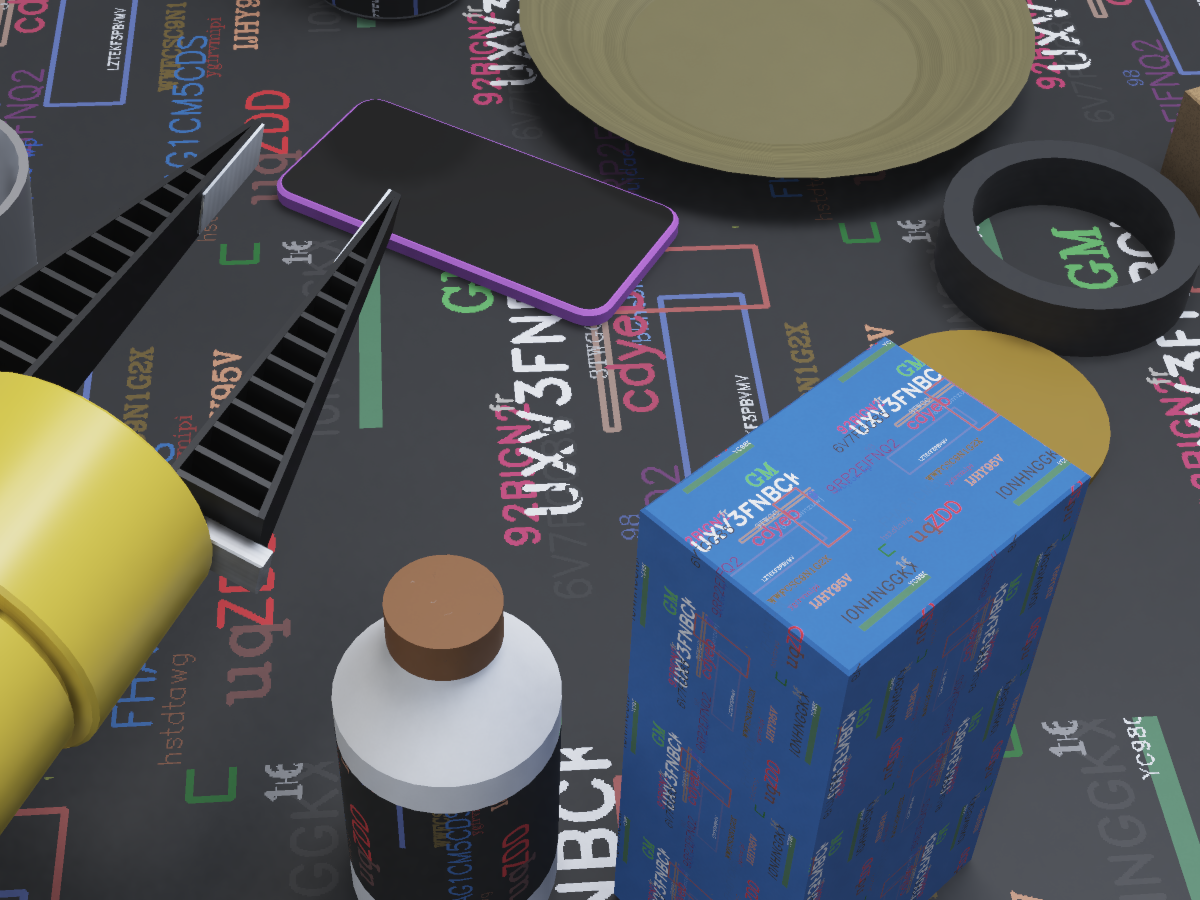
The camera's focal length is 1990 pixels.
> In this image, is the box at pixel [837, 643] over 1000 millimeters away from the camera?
no
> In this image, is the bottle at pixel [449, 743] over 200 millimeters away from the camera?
yes
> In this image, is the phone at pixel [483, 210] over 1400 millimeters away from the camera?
no
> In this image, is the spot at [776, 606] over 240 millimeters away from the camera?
yes
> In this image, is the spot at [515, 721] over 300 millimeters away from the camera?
yes
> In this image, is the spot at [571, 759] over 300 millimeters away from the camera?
yes
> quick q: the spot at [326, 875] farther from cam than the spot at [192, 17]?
no
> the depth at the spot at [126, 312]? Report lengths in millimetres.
about 529 millimeters
